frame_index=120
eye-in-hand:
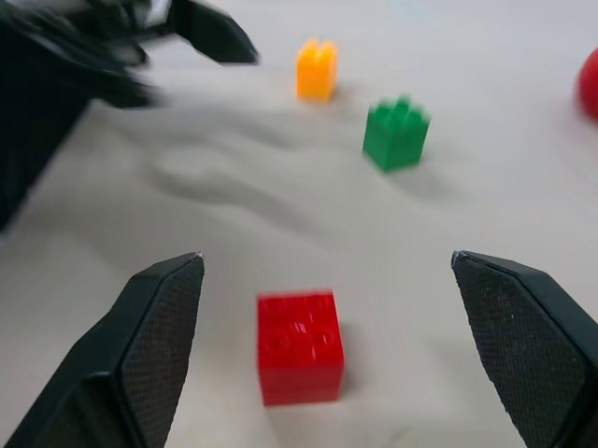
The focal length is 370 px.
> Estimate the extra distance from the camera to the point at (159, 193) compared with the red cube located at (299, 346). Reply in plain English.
The depth offset of the point at (159, 193) relative to the red cube located at (299, 346) is 11.4 cm.
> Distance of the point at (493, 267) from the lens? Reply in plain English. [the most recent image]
In camera coordinates, the point at (493, 267) has a depth of 8.4 cm.
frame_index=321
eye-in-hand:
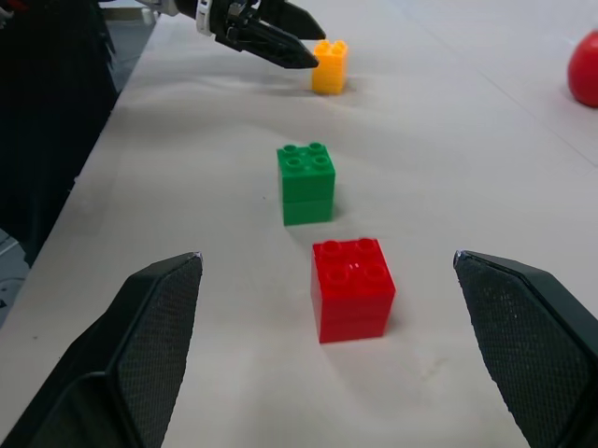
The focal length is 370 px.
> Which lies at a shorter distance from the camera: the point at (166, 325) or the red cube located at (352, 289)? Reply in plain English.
Comparing the point at (166, 325) with the red cube located at (352, 289), the nearer to the camera is the point at (166, 325).
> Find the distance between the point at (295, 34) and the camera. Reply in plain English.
The point at (295, 34) is at a depth of 37.2 cm.
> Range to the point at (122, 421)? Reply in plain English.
The point at (122, 421) has a depth from the camera of 6.0 cm.
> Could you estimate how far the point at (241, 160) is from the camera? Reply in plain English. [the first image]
The point at (241, 160) lies at roughly 26.9 cm from the camera.
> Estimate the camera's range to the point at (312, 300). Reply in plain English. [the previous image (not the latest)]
The point at (312, 300) sits 14.4 cm from the camera.
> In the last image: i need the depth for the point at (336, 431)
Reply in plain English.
The estimated depth of the point at (336, 431) from the camera is 14.5 cm.
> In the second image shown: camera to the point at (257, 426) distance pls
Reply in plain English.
In camera coordinates, the point at (257, 426) has a depth of 14.5 cm.
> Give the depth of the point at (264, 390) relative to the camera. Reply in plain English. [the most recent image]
The estimated depth of the point at (264, 390) from the camera is 15.7 cm.
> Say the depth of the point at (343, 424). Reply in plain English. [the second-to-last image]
In camera coordinates, the point at (343, 424) has a depth of 15.0 cm.
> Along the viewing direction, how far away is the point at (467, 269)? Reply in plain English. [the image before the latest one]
The point at (467, 269) appears at a camera distance of 9.5 cm.
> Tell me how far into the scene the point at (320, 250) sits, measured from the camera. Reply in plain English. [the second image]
Along the camera's viewing axis, the point at (320, 250) is 16.2 cm out.
